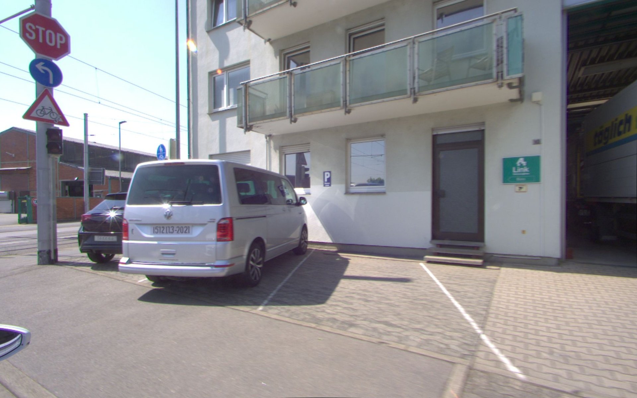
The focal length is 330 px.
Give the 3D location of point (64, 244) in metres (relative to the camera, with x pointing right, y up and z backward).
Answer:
(-8.83, -1.32, -11.31)

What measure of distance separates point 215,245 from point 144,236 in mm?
1079

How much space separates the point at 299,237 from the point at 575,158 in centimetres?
1080

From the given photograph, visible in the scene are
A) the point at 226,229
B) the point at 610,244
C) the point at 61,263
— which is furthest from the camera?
the point at 610,244

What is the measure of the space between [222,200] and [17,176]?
43.5 meters

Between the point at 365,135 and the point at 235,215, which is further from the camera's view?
the point at 365,135

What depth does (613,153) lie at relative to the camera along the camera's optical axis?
7868 mm

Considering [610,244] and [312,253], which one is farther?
[610,244]

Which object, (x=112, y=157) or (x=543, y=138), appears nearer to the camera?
(x=543, y=138)

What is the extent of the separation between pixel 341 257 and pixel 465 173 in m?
3.30

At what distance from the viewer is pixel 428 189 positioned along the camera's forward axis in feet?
24.4

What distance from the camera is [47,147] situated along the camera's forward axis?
33.9 metres

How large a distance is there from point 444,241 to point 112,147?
1800 inches

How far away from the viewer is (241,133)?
10.6 metres

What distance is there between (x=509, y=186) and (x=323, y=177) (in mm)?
4432

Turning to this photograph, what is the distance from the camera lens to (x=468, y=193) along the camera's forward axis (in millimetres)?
7200

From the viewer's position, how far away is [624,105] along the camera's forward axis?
292 inches

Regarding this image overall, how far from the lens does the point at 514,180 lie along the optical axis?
652cm

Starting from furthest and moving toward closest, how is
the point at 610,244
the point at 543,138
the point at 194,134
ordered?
the point at 194,134 → the point at 610,244 → the point at 543,138

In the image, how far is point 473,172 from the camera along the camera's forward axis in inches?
280

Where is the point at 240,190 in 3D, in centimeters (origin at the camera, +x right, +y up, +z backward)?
(-114, 21, -474)

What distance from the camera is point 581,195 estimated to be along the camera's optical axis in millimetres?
11284

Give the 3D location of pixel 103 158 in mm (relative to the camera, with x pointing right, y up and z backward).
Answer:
(-25192, 5232, -38142)
